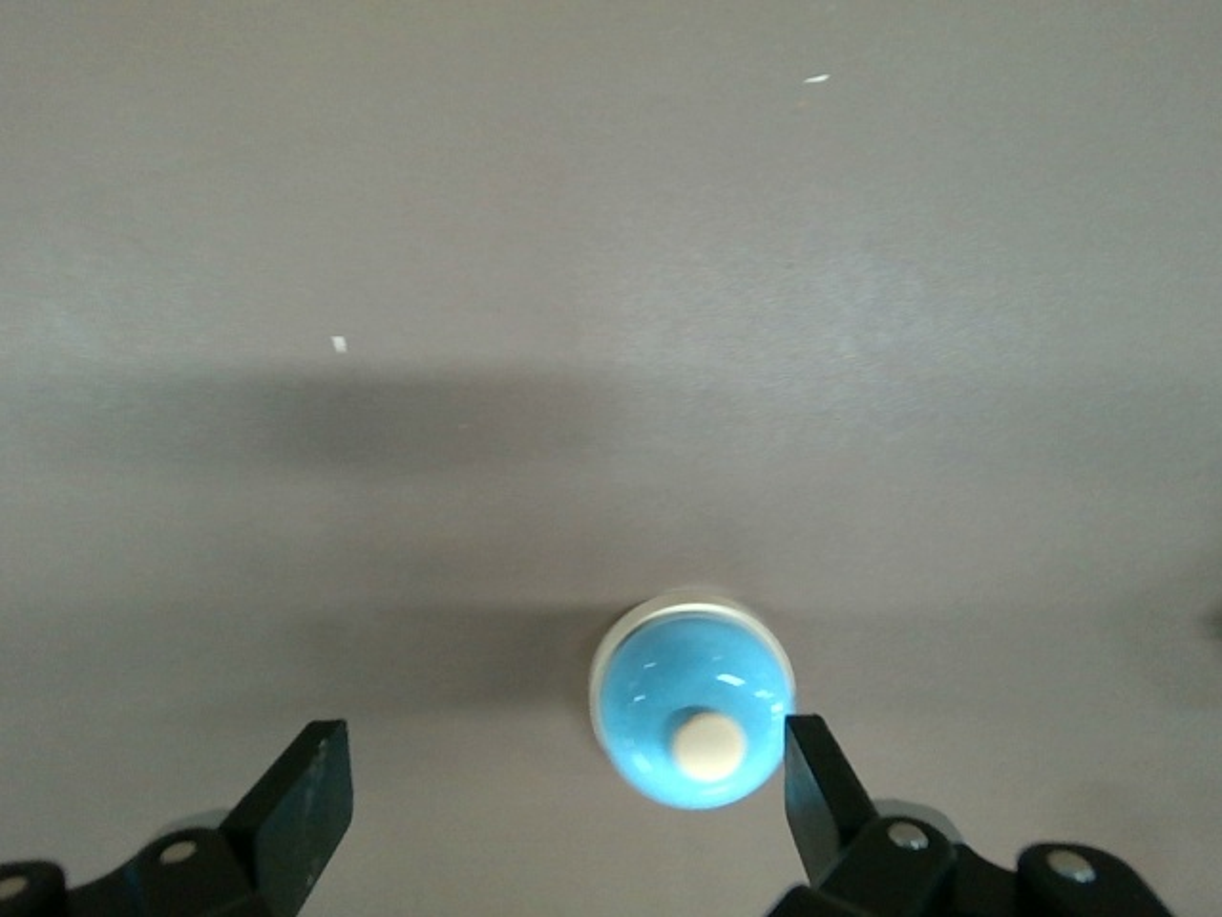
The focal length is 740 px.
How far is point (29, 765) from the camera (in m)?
0.242
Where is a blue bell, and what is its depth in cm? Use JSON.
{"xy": [690, 677], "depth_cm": 20.9}
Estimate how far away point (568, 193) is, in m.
0.225
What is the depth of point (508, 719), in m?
0.243
